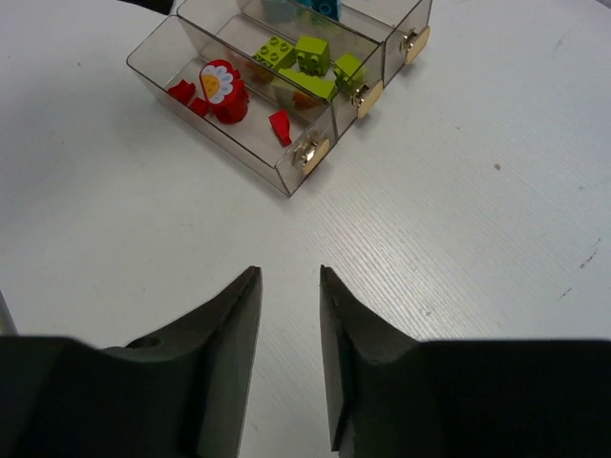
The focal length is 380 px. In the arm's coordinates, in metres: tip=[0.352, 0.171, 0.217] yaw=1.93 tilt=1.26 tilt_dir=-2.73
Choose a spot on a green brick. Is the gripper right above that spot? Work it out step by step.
Green brick: pixel (323, 88)
Spot straight below the gripper: (331, 332)
Error right in the picture ≈ -0.001 m
Error up in the picture ≈ 0.235 m
Picture right, in the arm's axes = (cos(yaw), sin(yaw)) = (cos(1.93), sin(1.93)) = (-0.352, 0.936)
Picture up, in the arm's axes = (-sin(yaw), cos(yaw)) = (-0.936, -0.352)
Move = error right · picture right + error up · picture up = -0.001 · (-0.352, 0.936) + 0.235 · (-0.936, -0.352) = (-0.220, -0.084) m
Target = tip + move = (0.352, 0.171) + (-0.220, -0.084) = (0.132, 0.087) m
Distance to move = √((-0.220)² + (-0.084)²) = 0.235 m
Lined up (within 0.02 m)? 0.235 ≥ 0.02, so no
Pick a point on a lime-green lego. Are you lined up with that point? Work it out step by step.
Lime-green lego: pixel (312, 50)
Spot straight below the gripper: (331, 332)
Error right in the picture ≈ -0.011 m
Error up in the picture ≈ 0.285 m
Picture right, in the arm's axes = (cos(yaw), sin(yaw)) = (cos(1.93), sin(1.93)) = (-0.352, 0.936)
Picture up, in the arm's axes = (-sin(yaw), cos(yaw)) = (-0.936, -0.352)
Move = error right · picture right + error up · picture up = -0.011 · (-0.352, 0.936) + 0.285 · (-0.936, -0.352) = (-0.263, -0.111) m
Target = tip + move = (0.352, 0.171) + (-0.263, -0.111) = (0.089, 0.060) m
Distance to move = √((-0.263)² + (-0.111)²) = 0.285 m
Lined up (within 0.02 m)? 0.285 ≥ 0.02, so no
